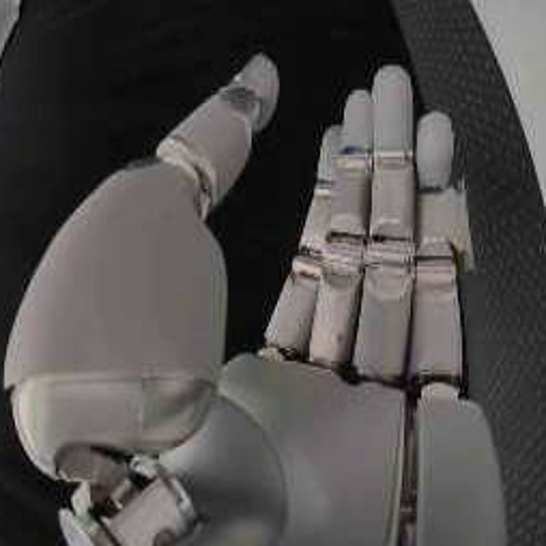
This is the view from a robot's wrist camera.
In this photo, of pixel (82, 155) and pixel (476, 179), the more distant one is pixel (82, 155).
Relative to the camera, pixel (125, 106) sits at a depth of 0.753 m.
Looking through the camera, pixel (117, 48) is about 0.801 m away.
In this image, the depth of pixel (302, 11) is roughly 0.676 m.
distance from pixel (125, 106) to pixel (476, 179) is roughly 0.889 m
Pixel (110, 99) is more remote from the camera than pixel (480, 319) by 0.532 m.
The straight-line distance between pixel (117, 48) and pixel (302, 11) is 0.655 m.
The straight-line distance between pixel (82, 155) and pixel (110, 99) is 0.172 m.
